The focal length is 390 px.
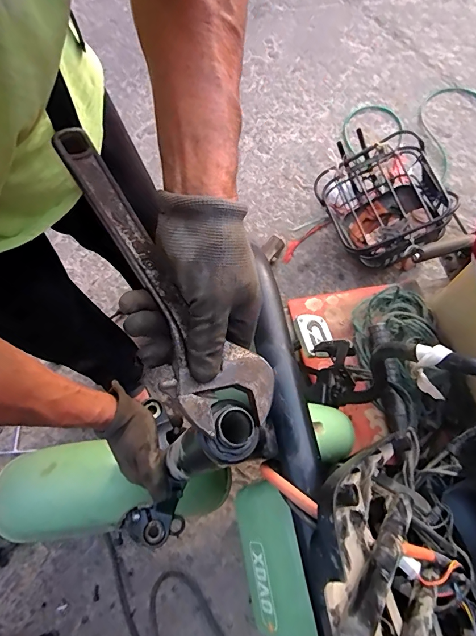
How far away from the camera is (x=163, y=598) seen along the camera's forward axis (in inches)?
37.11

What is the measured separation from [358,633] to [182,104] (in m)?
0.347

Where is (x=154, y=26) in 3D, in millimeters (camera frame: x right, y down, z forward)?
(-60, -207, 277)

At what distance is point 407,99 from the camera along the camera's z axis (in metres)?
1.489

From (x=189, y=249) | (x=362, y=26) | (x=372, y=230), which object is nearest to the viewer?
(x=189, y=249)

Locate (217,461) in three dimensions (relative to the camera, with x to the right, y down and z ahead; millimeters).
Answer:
(-16, 108, 291)

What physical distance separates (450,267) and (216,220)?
810 millimetres

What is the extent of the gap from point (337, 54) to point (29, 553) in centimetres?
203.3

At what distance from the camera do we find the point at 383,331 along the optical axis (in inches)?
29.48

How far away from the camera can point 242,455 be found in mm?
294

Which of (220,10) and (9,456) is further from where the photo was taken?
(9,456)

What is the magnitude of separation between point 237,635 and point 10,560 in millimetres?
603

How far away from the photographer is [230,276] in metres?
0.265

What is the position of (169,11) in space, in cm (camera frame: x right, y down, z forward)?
(-4.7, -21.1, 26.9)

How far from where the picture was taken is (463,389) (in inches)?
28.23

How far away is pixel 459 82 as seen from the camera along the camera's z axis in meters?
1.509

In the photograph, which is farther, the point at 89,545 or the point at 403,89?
the point at 403,89

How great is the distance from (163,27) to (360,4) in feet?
6.380

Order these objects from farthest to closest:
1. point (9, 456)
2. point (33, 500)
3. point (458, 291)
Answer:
point (9, 456) → point (458, 291) → point (33, 500)

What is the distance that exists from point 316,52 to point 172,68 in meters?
1.688

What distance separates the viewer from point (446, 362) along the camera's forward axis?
0.441 metres

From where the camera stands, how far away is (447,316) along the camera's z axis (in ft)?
2.728

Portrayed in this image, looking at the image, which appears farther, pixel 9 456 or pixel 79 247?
pixel 79 247
